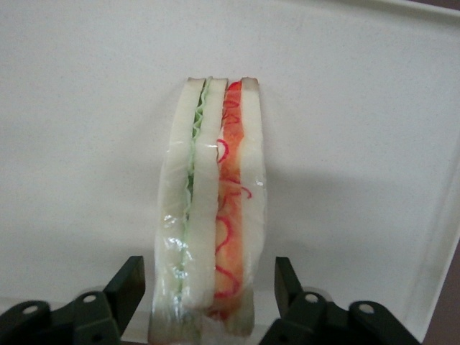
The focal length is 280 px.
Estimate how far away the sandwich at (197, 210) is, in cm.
12.7
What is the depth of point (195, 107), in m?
0.16
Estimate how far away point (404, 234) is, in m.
0.21
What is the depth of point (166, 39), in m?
0.18
